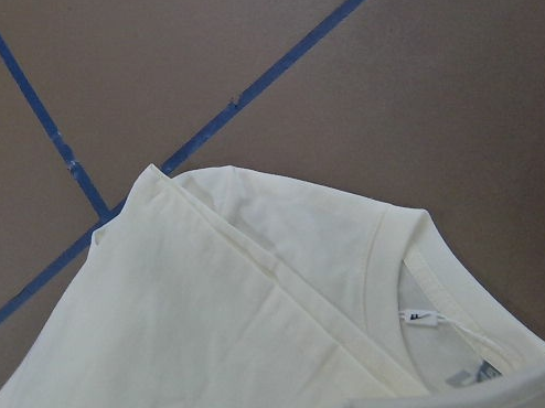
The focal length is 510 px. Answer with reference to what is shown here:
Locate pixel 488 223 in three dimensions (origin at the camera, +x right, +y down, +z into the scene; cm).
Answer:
(12.6, 1.1, 30.1)

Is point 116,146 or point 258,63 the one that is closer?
point 258,63

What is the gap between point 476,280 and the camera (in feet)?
0.976

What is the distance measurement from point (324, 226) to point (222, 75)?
5.53 inches

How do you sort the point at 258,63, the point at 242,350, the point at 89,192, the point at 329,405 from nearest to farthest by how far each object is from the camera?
the point at 329,405 → the point at 242,350 → the point at 258,63 → the point at 89,192

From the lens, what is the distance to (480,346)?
290 mm

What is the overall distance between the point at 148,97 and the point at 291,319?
204 mm

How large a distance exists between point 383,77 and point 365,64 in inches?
0.61

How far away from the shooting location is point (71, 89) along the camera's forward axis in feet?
1.393

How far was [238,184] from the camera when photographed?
353 millimetres

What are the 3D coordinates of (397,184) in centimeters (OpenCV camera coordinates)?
(7.8, -1.2, 32.1)

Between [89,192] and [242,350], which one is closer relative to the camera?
[242,350]

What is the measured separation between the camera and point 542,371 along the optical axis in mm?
218

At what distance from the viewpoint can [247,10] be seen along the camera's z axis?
0.382 meters

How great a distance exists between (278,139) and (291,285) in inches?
3.92

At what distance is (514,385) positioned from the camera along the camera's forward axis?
0.206 m

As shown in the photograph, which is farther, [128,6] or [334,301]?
[128,6]

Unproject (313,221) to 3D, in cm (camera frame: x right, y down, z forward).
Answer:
(2.7, 1.1, 33.2)

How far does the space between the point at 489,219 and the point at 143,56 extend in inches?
11.17

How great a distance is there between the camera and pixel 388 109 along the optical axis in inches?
13.02

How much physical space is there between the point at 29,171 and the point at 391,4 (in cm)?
31.4

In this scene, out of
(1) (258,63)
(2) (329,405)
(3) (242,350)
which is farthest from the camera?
(1) (258,63)

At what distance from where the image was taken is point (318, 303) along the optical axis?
1.061 feet
